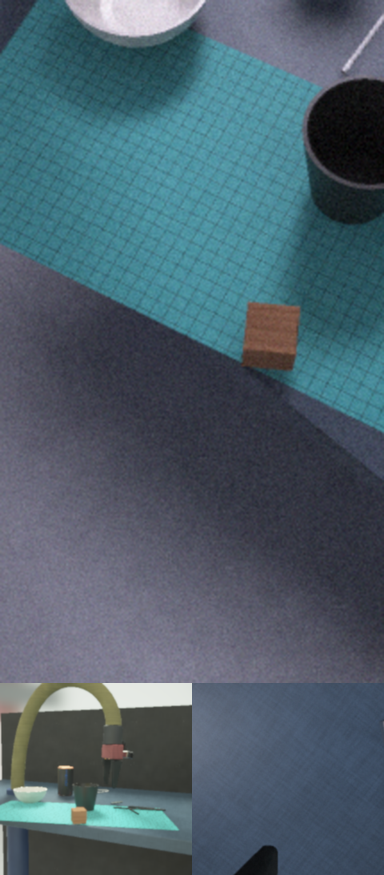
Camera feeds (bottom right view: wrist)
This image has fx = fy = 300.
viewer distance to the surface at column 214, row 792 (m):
0.189
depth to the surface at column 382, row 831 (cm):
17.2
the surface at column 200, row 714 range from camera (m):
0.178
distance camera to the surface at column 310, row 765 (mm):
172
